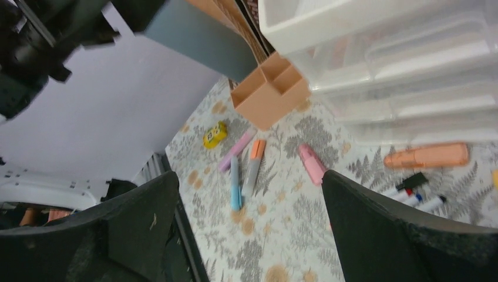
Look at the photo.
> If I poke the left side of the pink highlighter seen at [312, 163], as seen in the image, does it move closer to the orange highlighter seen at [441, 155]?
yes
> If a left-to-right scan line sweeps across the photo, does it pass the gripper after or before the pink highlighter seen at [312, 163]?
before
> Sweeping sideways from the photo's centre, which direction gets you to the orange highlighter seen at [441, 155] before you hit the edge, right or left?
right
